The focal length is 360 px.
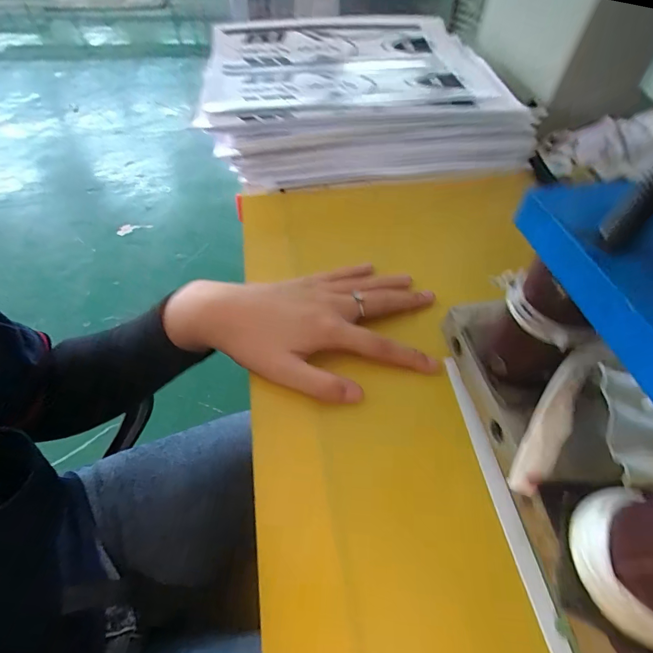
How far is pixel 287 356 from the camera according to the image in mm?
237

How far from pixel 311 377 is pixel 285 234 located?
251 millimetres

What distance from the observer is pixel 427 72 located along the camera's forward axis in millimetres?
436

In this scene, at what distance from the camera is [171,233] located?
166.4cm

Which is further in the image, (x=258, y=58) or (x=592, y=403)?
(x=258, y=58)

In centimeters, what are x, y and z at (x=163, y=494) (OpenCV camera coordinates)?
(-18.5, 19.1, 40.9)

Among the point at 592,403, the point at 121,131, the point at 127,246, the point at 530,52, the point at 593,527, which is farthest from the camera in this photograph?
the point at 121,131

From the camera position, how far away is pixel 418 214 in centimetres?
41.0

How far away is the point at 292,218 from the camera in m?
0.415

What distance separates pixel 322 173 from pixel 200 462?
14.48 inches

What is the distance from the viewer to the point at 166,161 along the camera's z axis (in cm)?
194.8

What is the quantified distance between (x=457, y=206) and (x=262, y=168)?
0.216 meters

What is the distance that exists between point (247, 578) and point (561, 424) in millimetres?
367

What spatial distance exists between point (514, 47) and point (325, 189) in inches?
25.29

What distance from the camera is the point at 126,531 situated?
1.247ft

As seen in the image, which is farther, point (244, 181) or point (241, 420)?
point (241, 420)

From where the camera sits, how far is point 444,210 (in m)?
0.405

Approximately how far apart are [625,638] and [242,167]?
1.362ft

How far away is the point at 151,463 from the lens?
0.439m

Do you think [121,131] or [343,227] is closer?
[343,227]

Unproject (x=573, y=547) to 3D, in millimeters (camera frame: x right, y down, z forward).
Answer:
(105, 93, 151)

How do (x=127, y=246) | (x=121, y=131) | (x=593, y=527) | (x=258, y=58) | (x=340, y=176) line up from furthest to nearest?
(x=121, y=131), (x=127, y=246), (x=258, y=58), (x=340, y=176), (x=593, y=527)

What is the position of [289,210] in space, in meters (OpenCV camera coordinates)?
(-0.042, -0.130, 0.403)
